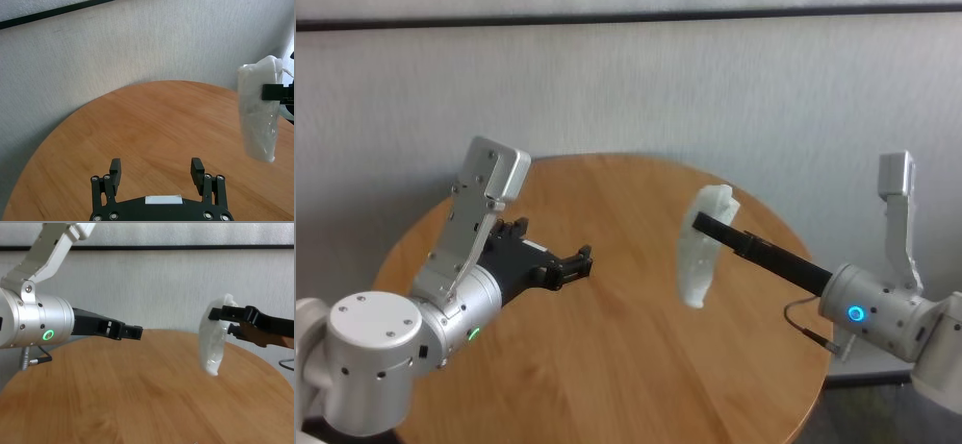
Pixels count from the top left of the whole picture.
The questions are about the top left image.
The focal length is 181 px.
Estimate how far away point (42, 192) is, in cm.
34.1
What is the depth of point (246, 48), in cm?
81.3
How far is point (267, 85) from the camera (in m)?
0.21
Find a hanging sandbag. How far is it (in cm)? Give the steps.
Position in the image: (260, 115)
Edge pixels: (252, 157), (262, 58)
Size in pixels = sqrt((262 - 252)^2 + (157 - 58)^2) = 100 px
Physical size: about 12.8 cm
Distance from the camera = focal length * physical size / size in pixels = 181 * 12.8 / 100 = 23.2 cm
